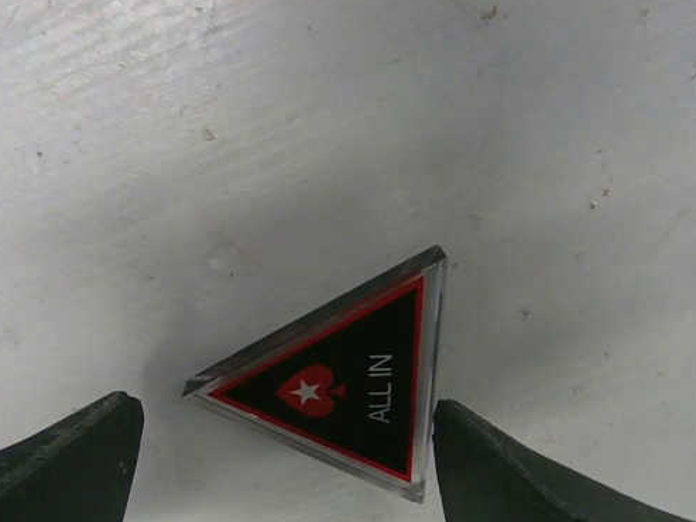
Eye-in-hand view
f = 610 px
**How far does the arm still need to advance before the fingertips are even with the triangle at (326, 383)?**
Approximately 0.5 cm.

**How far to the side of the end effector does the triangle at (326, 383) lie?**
Close to 1.1 cm to the right.

